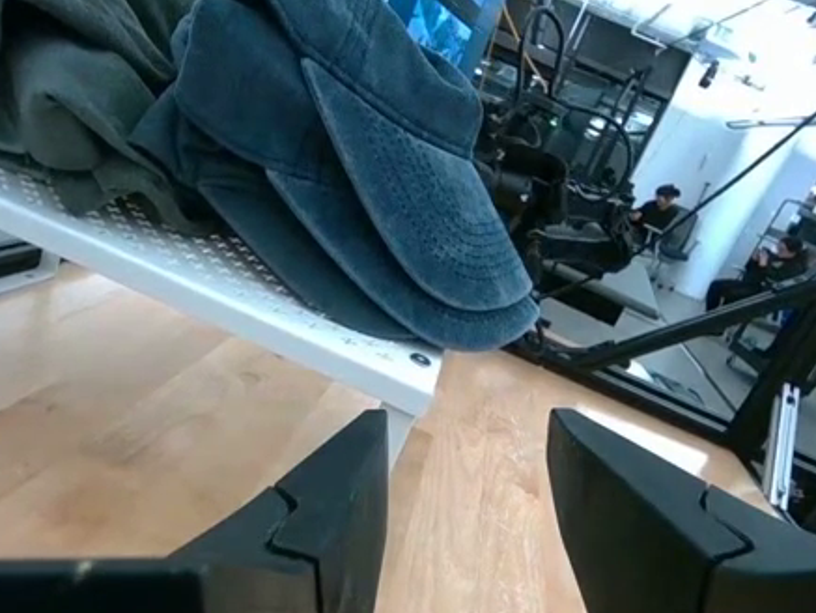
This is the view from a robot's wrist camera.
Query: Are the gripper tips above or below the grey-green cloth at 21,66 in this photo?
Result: Below.
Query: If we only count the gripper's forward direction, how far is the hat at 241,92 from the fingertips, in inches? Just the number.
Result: 6.1
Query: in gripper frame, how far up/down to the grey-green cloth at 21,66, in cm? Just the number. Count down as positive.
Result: -7.0
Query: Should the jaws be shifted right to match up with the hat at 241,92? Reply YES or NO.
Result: NO.
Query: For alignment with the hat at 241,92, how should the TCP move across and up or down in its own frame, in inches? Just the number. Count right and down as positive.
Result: [-3.0, -2.4]
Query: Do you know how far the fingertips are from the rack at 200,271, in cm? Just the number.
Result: 17.2
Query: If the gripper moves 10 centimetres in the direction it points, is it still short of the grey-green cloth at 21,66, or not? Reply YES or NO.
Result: YES.
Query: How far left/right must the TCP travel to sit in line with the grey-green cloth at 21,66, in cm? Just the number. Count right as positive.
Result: -15.8
